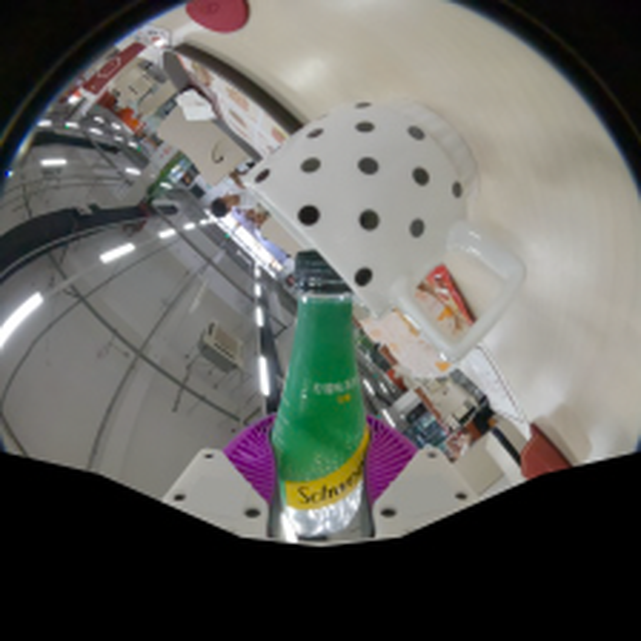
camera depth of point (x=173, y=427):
301cm.
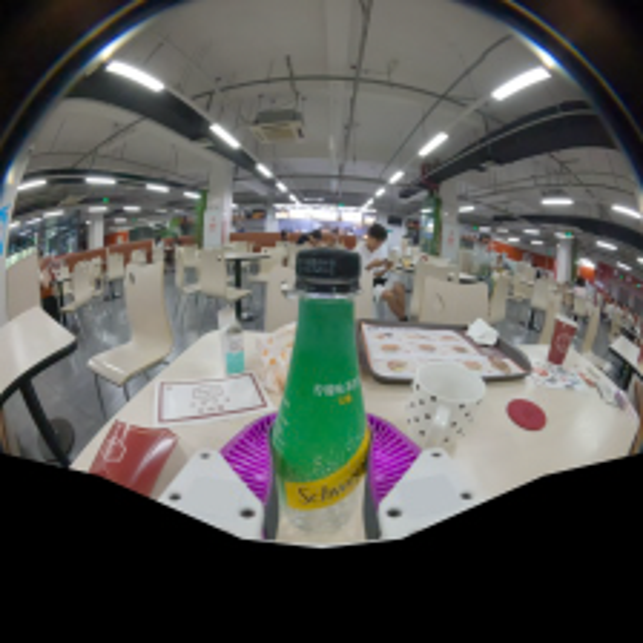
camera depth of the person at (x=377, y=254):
252cm.
